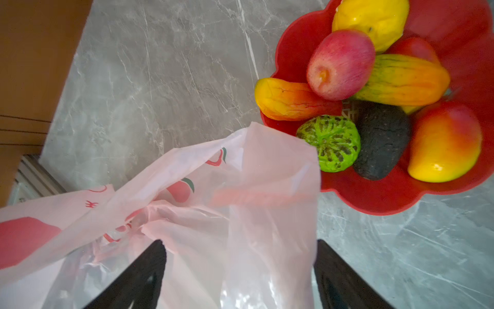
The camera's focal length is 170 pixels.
Prompt: If the gripper must move toward the fruits at (341,63), should it shift left or right in this view?
Response: right

Prompt: Taking x to grow rightward, would the offset dx = x_centre - x_object for the red dish at (374,195) be positive or negative?
Response: negative

Prompt: After spinning the image a half circle, would the fruits at (341,63) lie left or right of centre?
Response: left

